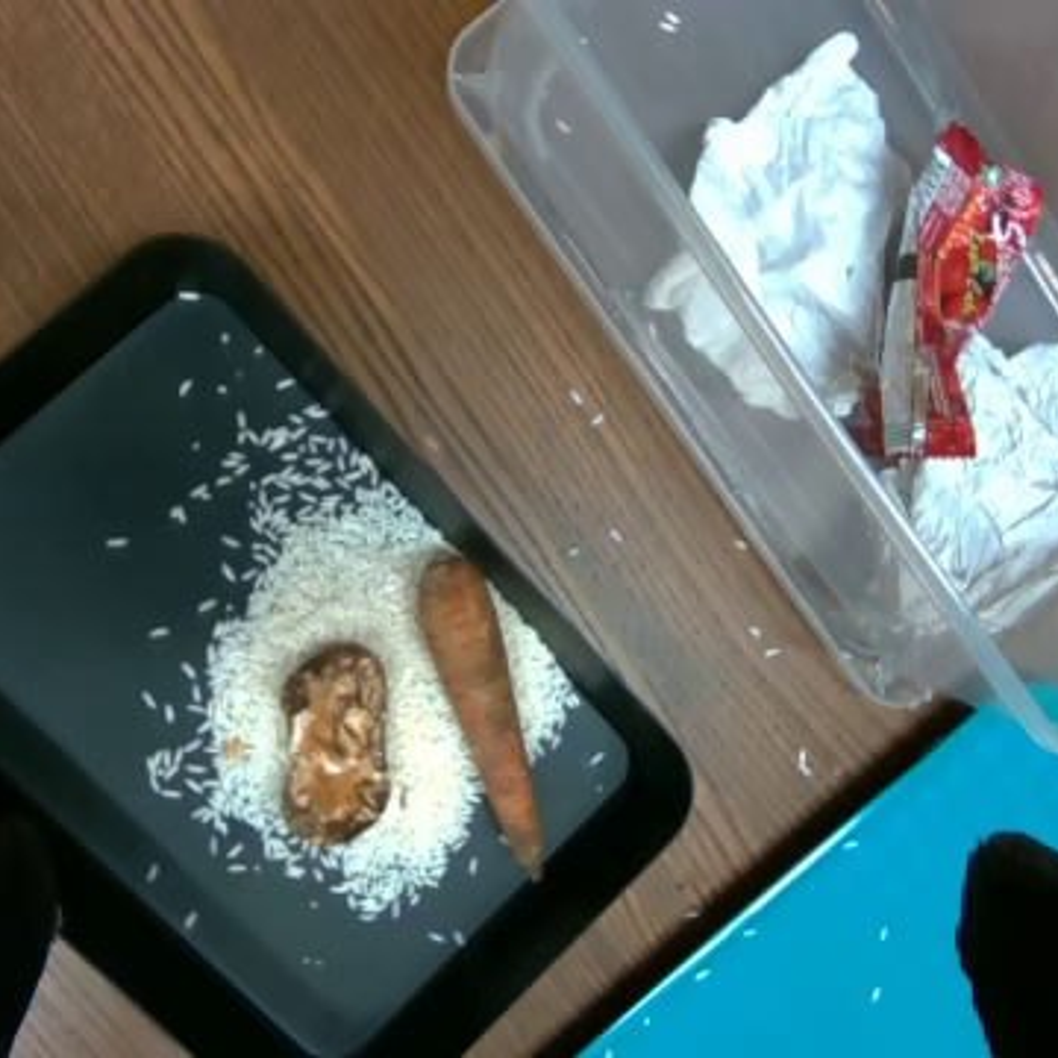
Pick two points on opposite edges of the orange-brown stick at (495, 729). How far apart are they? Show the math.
Actual span ≈ 12.0 cm
Endpoints: (439, 559), (540, 863)
Span in the image = √((540 - 439)² + (863 - 559)²) = 320 px
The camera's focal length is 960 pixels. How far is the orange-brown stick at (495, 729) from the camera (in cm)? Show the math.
Depth = focal length · actual span / span in the image = 960 · 12.0 / 320 = 36.0 cm
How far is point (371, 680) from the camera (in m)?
0.331
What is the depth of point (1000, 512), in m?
0.389
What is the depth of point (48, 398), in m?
0.322
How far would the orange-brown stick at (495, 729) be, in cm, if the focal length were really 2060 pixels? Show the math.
Depth = focal length · actual span / span in the image = 2060 · 12.0 / 320 = 77.2 cm
